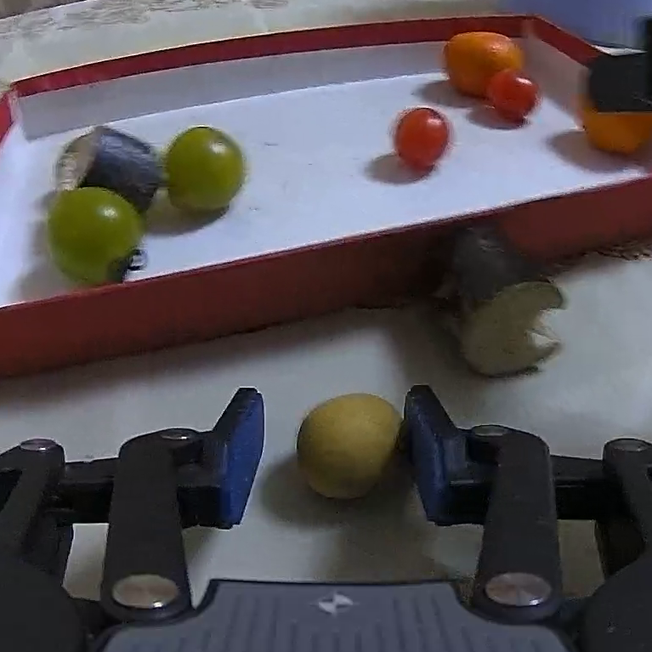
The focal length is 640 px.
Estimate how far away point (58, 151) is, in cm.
30.4
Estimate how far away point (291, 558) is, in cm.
13.6
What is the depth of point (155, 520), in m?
0.074
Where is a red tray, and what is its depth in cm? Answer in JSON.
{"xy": [203, 293], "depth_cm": 18.0}
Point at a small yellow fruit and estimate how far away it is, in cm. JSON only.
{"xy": [348, 445], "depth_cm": 12.9}
